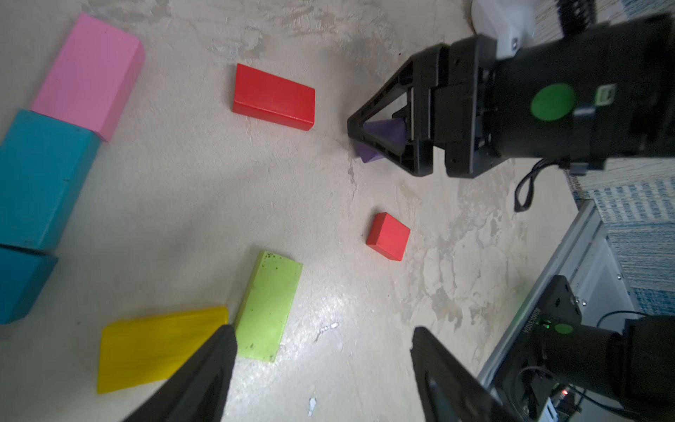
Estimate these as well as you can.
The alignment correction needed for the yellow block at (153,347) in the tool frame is 9.2 cm left and 3.1 cm down.
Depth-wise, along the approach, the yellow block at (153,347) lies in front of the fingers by 1.7 cm.
